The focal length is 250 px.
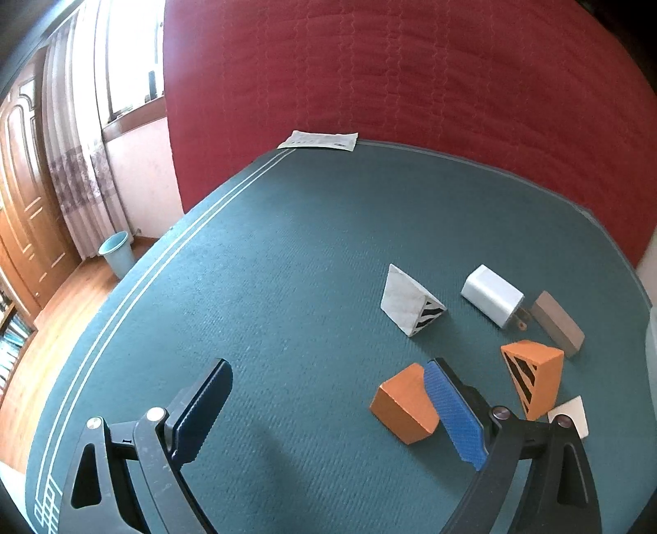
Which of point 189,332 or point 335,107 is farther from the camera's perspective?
point 335,107

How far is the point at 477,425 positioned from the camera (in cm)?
6.2

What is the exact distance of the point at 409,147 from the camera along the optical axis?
438 mm

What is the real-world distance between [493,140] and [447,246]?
41.1 centimetres

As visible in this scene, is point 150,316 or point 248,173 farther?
point 248,173

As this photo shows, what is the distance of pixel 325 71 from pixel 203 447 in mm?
611

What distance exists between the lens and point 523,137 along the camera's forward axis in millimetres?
360

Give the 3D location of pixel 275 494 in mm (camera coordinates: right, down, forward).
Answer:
(-26, 98, 88)

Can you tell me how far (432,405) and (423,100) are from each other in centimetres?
54.2

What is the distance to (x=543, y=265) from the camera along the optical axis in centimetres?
20.2

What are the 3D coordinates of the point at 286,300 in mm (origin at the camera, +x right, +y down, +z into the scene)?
(-31, 9, 172)

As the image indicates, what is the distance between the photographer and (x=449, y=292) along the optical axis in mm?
177

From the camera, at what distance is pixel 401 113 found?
16.48 inches

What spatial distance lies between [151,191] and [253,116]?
3.228 ft

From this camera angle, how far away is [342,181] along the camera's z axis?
0.305 meters

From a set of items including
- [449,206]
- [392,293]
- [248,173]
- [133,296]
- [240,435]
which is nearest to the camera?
[240,435]

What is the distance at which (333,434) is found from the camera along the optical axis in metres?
0.111
